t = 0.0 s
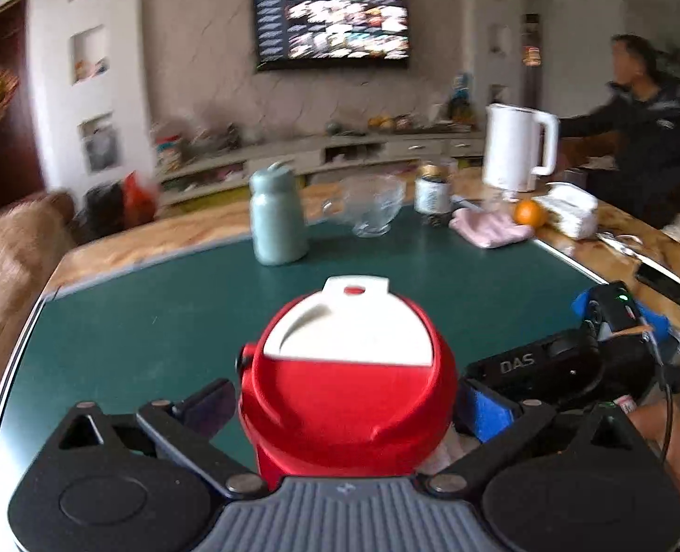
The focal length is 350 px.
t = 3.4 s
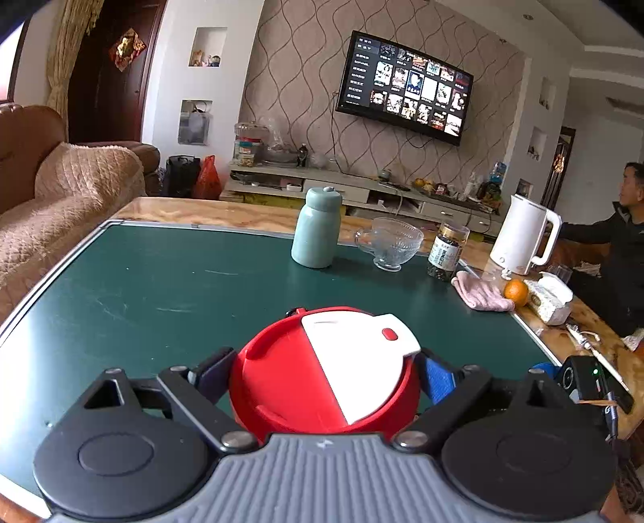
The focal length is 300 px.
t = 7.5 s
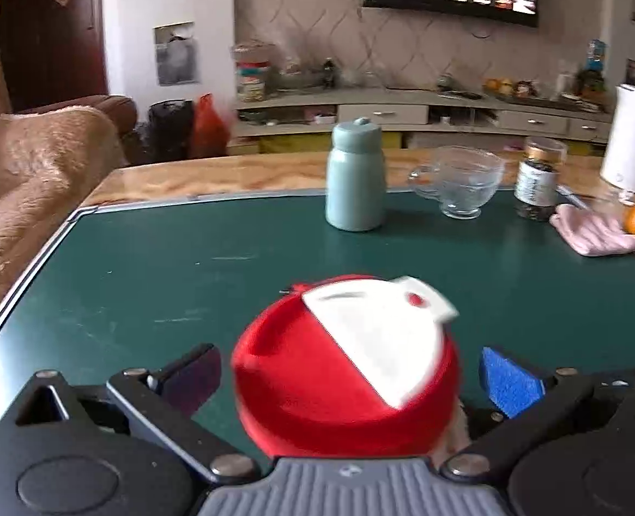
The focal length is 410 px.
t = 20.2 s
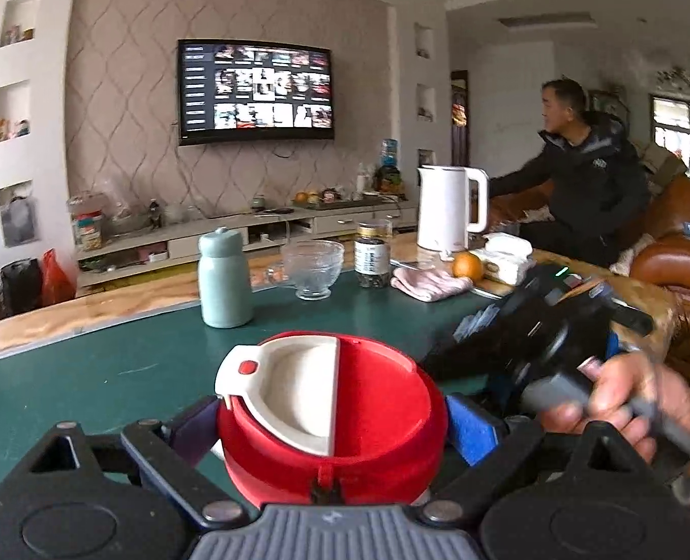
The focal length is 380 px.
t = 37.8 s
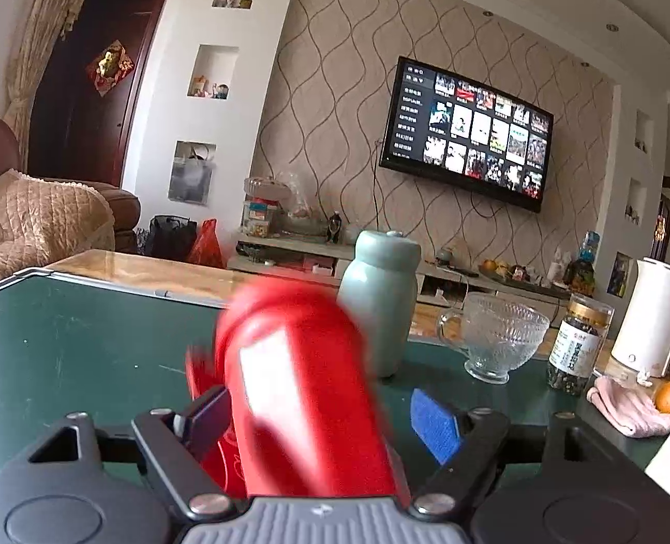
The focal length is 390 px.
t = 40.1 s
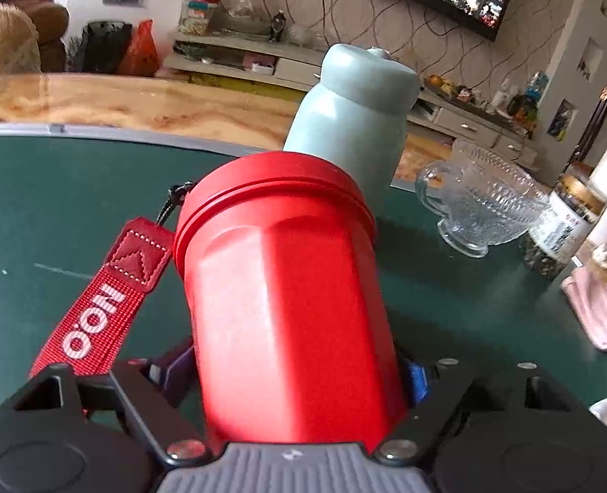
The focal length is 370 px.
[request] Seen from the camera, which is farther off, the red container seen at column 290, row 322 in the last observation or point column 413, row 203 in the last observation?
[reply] point column 413, row 203 in the last observation
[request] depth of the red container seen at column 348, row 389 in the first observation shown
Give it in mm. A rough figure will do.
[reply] 116
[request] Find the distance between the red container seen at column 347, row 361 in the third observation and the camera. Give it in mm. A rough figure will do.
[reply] 131
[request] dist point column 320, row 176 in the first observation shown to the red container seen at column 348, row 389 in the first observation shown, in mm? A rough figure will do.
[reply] 2080
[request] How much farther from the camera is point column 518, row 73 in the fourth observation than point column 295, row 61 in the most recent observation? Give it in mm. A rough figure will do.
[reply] 1521
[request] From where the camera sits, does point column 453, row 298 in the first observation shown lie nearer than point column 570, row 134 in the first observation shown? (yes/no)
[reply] yes
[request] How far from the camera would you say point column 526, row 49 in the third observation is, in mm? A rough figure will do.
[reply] 2069
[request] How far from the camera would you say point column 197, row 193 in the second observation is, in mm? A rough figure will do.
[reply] 1855
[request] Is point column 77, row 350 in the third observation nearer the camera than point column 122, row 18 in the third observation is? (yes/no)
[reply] yes
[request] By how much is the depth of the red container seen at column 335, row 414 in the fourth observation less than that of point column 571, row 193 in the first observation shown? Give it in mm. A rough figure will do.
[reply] 469
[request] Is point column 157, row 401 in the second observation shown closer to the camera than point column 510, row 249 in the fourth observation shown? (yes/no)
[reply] yes
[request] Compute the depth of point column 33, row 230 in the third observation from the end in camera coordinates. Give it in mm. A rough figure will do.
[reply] 1560
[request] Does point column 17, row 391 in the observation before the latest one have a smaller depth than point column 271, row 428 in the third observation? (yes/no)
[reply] no
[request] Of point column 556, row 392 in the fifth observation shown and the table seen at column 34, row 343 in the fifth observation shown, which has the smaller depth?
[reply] table seen at column 34, row 343 in the fifth observation shown
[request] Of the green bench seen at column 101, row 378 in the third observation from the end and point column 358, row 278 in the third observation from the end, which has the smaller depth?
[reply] green bench seen at column 101, row 378 in the third observation from the end
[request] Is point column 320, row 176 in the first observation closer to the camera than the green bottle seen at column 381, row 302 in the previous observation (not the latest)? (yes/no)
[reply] no
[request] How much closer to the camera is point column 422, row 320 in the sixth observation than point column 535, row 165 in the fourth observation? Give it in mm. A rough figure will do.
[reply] 1313
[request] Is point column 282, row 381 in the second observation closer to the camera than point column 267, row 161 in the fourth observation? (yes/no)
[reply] yes
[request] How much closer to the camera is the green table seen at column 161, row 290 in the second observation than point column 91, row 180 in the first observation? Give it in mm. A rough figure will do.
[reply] 1328
